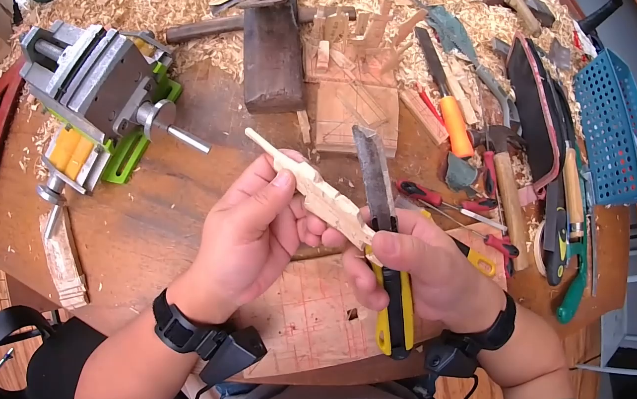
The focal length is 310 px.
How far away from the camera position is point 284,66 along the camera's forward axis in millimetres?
287

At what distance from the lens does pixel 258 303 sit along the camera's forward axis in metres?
0.280

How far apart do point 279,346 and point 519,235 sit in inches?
12.28

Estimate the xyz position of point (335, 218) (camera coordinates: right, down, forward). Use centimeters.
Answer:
(1.2, 1.3, 21.1)

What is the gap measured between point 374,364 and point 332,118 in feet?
0.882

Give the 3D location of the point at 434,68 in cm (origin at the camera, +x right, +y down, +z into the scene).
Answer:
(15.2, -16.6, 35.0)

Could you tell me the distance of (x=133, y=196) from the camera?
0.946ft

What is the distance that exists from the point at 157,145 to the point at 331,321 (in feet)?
0.863

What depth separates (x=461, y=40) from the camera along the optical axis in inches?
14.44

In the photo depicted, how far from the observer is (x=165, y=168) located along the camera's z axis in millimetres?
300

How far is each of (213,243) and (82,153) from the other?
7.39 inches

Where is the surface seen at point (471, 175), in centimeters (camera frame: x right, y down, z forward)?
(17.8, -2.5, 32.5)

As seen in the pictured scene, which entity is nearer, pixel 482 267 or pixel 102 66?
pixel 102 66

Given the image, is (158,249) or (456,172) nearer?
(158,249)

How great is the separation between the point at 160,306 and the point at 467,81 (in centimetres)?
43.8

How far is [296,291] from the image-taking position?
28.7cm

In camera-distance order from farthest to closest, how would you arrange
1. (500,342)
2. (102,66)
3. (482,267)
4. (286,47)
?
(482,267) > (286,47) > (500,342) > (102,66)

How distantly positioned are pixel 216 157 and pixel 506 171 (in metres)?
0.346

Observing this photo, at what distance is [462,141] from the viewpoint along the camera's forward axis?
326 mm

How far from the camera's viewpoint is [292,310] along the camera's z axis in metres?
0.285

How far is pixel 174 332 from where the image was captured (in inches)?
8.26

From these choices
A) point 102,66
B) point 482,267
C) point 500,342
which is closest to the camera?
point 102,66

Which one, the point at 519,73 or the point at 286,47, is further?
the point at 519,73
